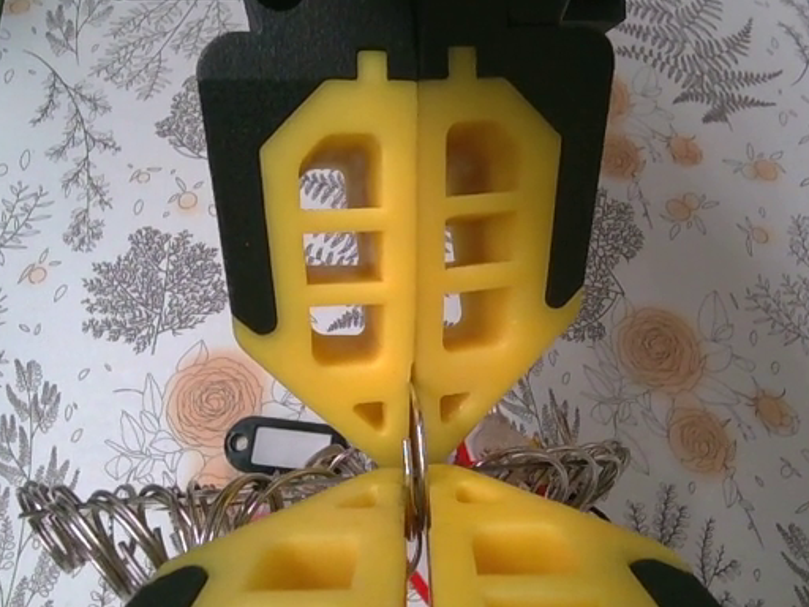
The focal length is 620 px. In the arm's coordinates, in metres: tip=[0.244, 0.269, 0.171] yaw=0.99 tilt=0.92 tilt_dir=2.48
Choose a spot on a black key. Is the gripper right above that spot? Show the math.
Black key: at (277, 441)
Where the gripper would land: (368, 545)
Offset right in the image: about -0.037 m
Offset up in the image: about 0.038 m
Image right, in the arm's axes = (cos(yaw), sin(yaw)) = (cos(0.99), sin(0.99)) = (0.549, 0.836)
Image up, in the arm's axes = (-sin(yaw), cos(yaw)) = (-0.836, 0.549)
Move = offset right * image right + offset up * image up = -0.037 * (0.549, 0.836) + 0.038 * (-0.836, 0.549) = (-0.052, -0.010) m
New position = tip + move = (0.244, 0.269) + (-0.052, -0.010) = (0.192, 0.259) m
Distance to move = sqrt((-0.052)^2 + (-0.010)^2) = 0.053 m
Lined up (within 0.02 m)? 0.053 >= 0.02, so no
